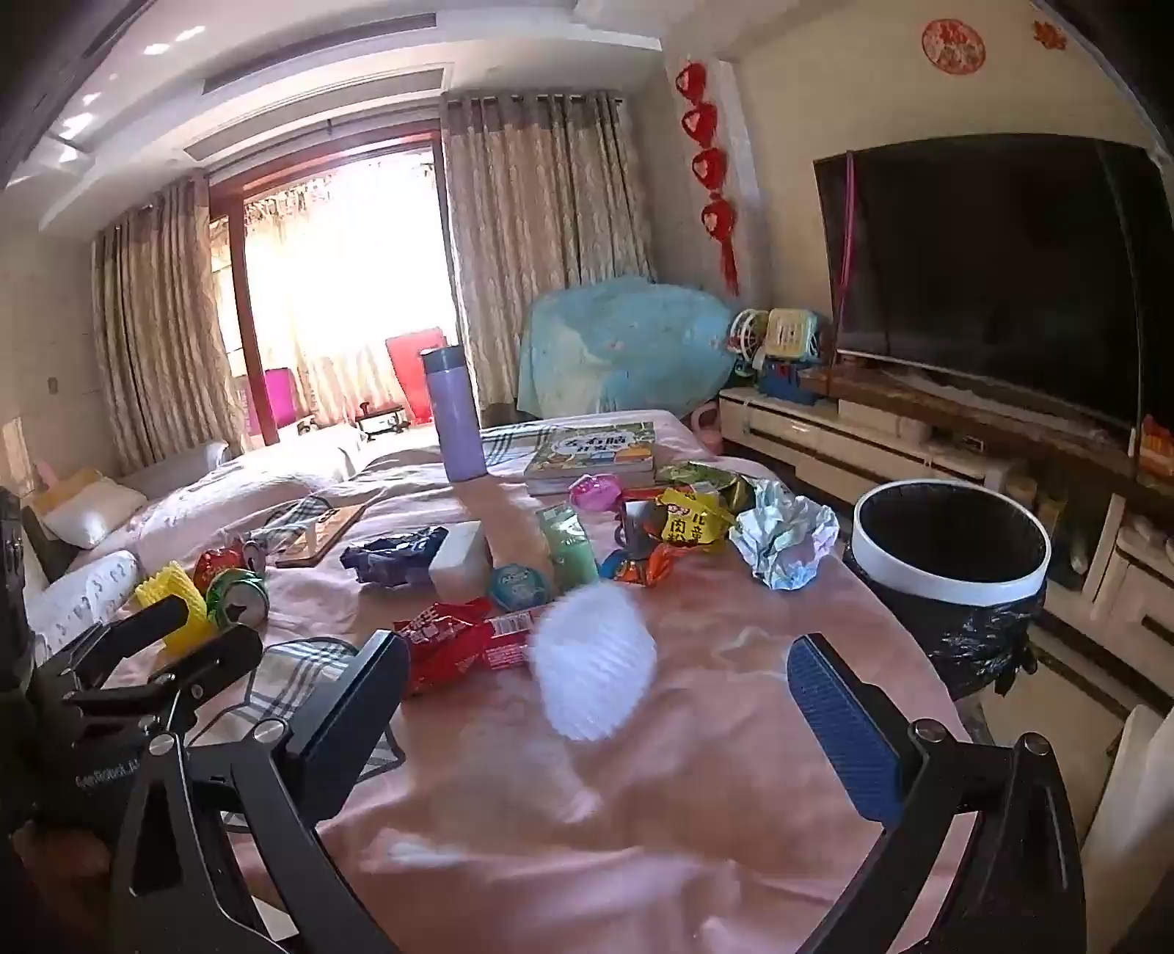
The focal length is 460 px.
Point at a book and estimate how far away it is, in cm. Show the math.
Pixel: (609, 448)
Endpoints: (530, 463), (653, 452)
Span in pixels = √((653 - 530)² + (463 - 452)²) = 123 px
Real span ≈ 14.9 cm
Distance from the camera = focal length × real span / span in pixels = 460 × 14.9 / 123 = 55.7 cm
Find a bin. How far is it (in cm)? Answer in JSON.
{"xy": [952, 555], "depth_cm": 36.5}
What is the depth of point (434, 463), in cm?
70.0
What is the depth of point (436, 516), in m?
0.51
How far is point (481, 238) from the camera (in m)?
1.94
